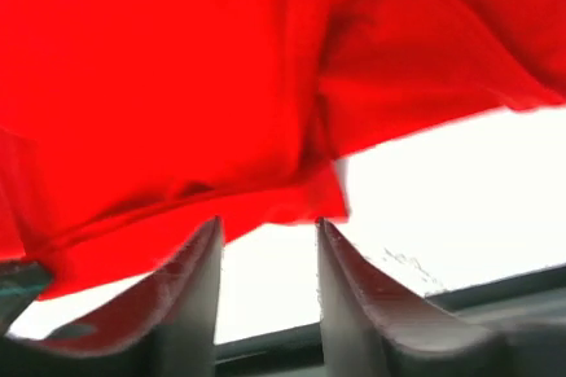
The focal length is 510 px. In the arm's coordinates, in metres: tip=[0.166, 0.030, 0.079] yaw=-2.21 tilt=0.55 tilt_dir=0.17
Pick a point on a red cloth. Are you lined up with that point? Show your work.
Red cloth: at (126, 45)
Spot straight below the gripper: (327, 152)
Error right in the image ≈ -0.080 m
Error up in the image ≈ 0.035 m
Image right, in the arm's axes = (cos(yaw), sin(yaw)) = (cos(-2.21), sin(-2.21)) = (-0.597, -0.803)
Image up, in the arm's axes = (-sin(yaw), cos(yaw)) = (0.803, -0.597)
Move = error right × image right + error up × image up = -0.080 × (-0.597, -0.803) + 0.035 × (0.803, -0.597) = (0.076, 0.043) m
Target = tip + move = (0.166, 0.030) + (0.076, 0.043) = (0.242, 0.073) m
Distance to move = √(0.076² + 0.043²) = 0.087 m
Lined up (within 0.02 m)? 0.087 ≥ 0.02, so no
